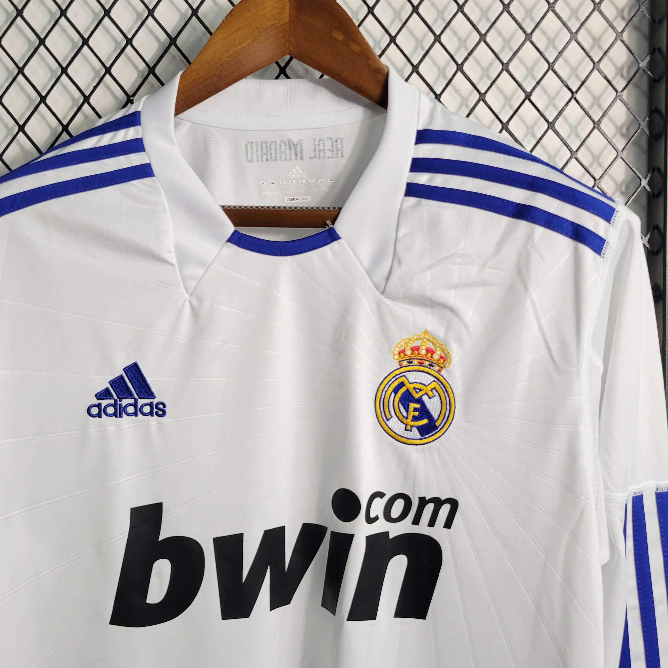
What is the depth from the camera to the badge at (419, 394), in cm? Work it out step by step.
Edge pixels: (416, 334), (416, 445)
Actual size parallel to the image plane ≈ 7.9 cm
Size in the image = 445 − 334 = 111 px
Focal length ≈ 910 px
Distance from the camera = focal length × actual size ÷ size in the image = 910 × 7.9 ÷ 111 = 64.8 cm
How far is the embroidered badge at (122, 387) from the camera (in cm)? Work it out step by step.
Edge pixels: (87, 406), (166, 406)
Actual size parallel to the image plane ≈ 5.6 cm
Size in the image = 166 − 87 = 79 px
Distance from the camera = focal length × actual size ÷ size in the image = 910 × 5.6 ÷ 79 = 64.5 cm
